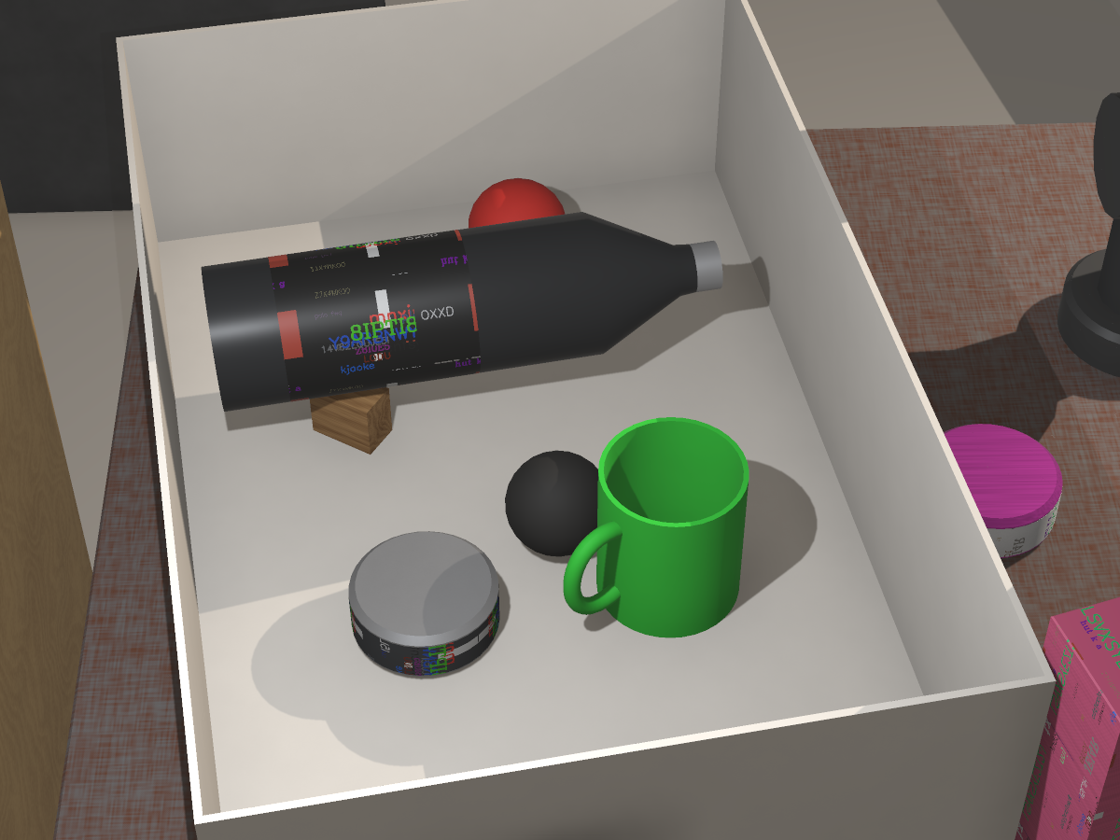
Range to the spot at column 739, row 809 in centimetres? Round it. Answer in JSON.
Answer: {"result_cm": 104}
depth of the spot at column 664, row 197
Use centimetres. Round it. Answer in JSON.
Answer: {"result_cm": 152}
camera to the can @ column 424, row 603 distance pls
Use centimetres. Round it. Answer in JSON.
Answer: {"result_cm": 122}
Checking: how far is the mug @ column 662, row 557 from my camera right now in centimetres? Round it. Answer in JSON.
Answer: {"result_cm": 120}
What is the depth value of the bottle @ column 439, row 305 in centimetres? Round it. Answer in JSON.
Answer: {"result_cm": 128}
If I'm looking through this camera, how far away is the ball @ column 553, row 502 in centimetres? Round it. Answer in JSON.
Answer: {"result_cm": 125}
